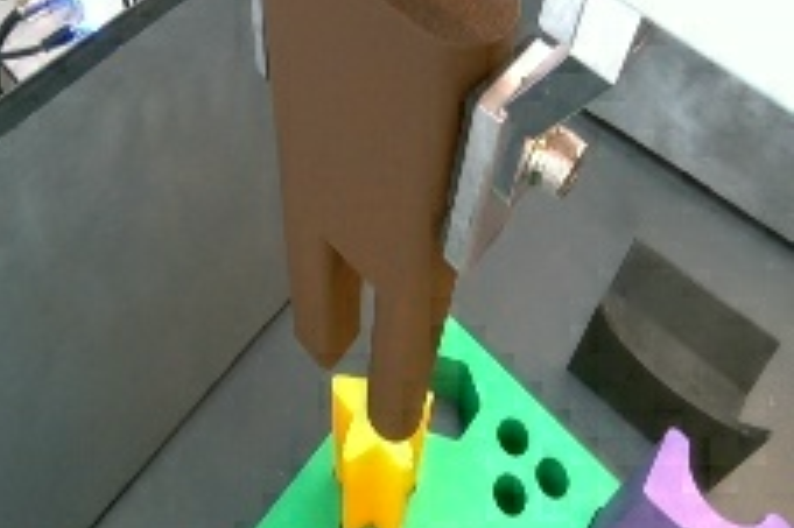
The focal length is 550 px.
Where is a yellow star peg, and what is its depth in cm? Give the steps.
Location: (379, 477)
Endpoints: (339, 455), (418, 468)
Size in pixels = √((418 - 339)² + (468 - 455)²) = 80 px
True size ≈ 4.0 cm
Depth = focal length × true size / size in pixels = 550 × 4.0 / 80 = 27.5 cm
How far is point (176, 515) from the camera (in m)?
0.411
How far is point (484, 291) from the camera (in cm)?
50.2
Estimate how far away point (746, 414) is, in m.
0.438
